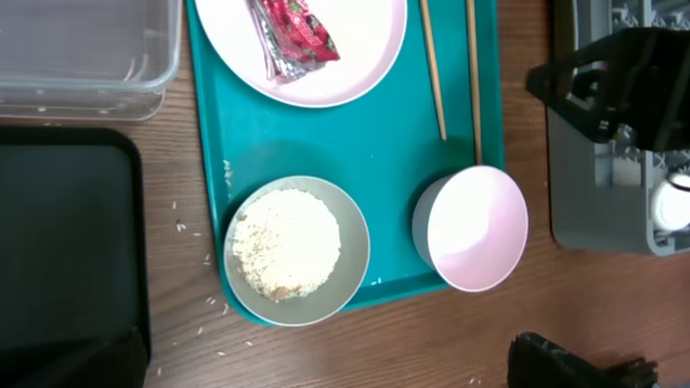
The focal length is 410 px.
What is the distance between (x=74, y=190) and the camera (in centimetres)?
29.6

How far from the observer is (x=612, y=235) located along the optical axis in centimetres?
42.9

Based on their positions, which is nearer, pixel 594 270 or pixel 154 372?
pixel 154 372

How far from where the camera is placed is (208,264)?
33.9 centimetres

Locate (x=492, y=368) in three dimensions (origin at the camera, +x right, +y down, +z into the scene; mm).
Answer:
(170, 201, 468)

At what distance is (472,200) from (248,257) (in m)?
0.236

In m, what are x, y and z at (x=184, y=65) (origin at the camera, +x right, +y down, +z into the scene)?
(-0.130, -0.104, 0.327)

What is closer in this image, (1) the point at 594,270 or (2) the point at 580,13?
(2) the point at 580,13

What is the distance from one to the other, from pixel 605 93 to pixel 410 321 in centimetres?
27.1

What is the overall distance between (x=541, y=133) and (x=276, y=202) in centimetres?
32.5

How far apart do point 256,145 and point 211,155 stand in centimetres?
4.1

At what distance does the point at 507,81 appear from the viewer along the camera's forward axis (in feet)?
1.505

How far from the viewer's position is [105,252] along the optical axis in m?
0.305

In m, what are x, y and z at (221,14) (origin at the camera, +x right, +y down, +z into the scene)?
(-0.100, -0.145, 0.326)

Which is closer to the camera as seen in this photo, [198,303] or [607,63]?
[607,63]

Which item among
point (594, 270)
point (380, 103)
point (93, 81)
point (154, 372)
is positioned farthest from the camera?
point (594, 270)

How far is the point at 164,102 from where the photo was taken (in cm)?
32.2

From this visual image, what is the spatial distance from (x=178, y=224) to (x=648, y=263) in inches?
23.88

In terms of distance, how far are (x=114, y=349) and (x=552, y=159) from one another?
1.639 ft

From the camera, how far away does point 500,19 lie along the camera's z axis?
17.77 inches

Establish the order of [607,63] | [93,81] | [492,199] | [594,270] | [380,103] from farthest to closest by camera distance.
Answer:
[594,270] → [492,199] → [380,103] → [607,63] → [93,81]

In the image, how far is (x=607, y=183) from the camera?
429 millimetres

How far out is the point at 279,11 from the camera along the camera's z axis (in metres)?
0.339
